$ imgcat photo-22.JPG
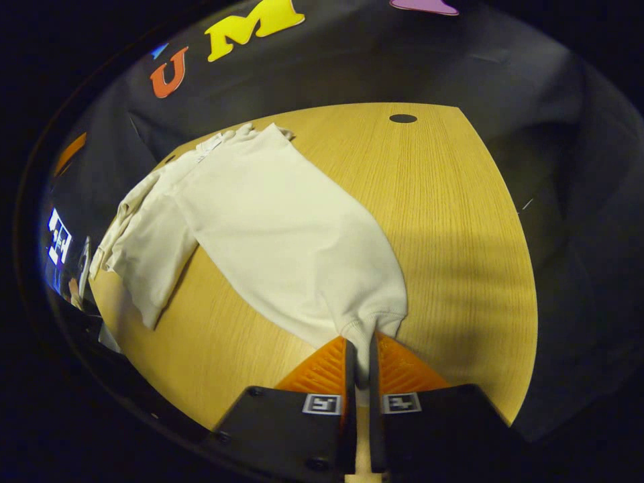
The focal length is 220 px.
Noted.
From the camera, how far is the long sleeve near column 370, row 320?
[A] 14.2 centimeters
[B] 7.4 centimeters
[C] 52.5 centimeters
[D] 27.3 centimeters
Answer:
A
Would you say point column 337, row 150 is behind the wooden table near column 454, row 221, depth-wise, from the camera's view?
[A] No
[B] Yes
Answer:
B
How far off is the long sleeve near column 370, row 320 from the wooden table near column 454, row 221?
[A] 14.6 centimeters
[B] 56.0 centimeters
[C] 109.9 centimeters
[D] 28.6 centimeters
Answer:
A
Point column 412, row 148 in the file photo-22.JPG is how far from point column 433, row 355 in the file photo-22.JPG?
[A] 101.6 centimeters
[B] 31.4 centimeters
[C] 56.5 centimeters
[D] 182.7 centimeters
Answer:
B
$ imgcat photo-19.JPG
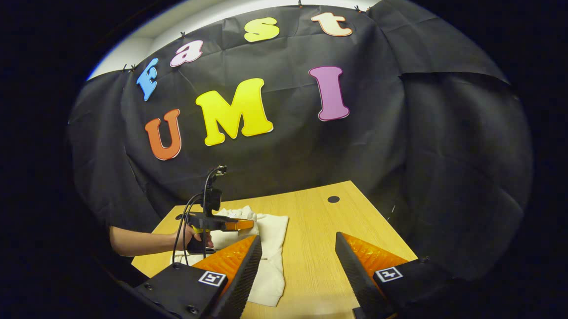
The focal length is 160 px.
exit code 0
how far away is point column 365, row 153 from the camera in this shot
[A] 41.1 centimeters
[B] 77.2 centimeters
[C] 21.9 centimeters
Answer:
B
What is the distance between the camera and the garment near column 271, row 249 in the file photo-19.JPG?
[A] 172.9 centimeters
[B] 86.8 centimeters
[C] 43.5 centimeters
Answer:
C
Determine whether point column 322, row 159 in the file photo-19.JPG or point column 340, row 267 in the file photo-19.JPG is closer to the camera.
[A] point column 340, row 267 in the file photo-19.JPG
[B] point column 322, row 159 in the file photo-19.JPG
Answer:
A
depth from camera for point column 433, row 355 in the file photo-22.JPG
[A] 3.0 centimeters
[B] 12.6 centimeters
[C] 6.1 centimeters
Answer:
B
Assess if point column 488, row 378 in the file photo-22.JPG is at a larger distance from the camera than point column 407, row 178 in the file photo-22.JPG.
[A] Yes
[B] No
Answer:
B
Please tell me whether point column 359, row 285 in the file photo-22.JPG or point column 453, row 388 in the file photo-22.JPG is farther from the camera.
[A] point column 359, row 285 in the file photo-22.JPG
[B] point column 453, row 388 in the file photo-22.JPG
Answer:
A
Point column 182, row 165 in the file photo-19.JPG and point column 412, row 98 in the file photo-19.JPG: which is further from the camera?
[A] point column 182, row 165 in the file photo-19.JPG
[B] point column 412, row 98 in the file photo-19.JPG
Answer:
A
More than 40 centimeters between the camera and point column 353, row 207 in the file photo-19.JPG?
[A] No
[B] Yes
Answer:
B
